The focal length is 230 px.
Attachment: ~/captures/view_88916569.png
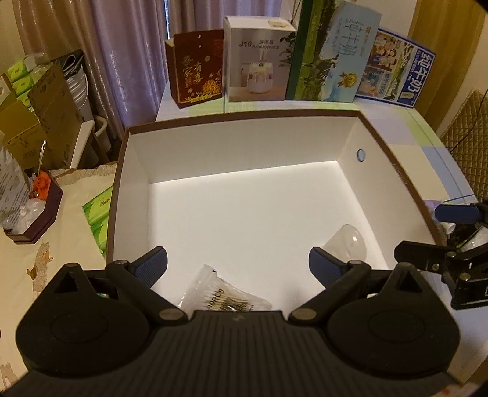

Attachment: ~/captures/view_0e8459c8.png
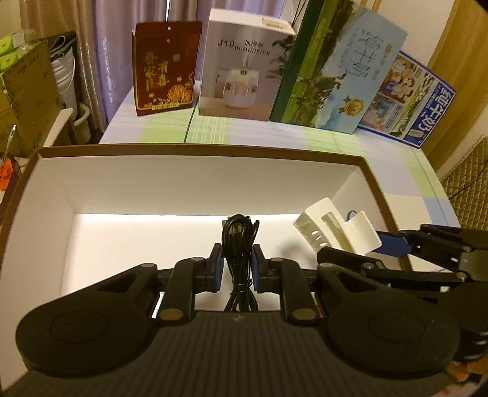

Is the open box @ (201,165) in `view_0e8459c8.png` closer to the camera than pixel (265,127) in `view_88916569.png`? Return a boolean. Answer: true
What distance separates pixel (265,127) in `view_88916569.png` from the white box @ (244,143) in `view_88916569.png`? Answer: 40 millimetres
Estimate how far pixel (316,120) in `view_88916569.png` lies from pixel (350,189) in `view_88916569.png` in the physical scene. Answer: 140 millimetres
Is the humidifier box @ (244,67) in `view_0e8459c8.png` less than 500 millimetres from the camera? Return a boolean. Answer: true
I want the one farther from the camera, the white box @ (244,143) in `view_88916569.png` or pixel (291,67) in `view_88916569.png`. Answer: pixel (291,67) in `view_88916569.png`
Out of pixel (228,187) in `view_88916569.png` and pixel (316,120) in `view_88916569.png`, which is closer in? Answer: pixel (316,120) in `view_88916569.png`
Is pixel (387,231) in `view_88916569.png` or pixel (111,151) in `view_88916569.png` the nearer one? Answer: pixel (387,231) in `view_88916569.png`
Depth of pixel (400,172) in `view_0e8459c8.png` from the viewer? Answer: 421 millimetres
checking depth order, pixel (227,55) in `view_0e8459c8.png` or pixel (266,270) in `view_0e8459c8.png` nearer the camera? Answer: pixel (266,270) in `view_0e8459c8.png`
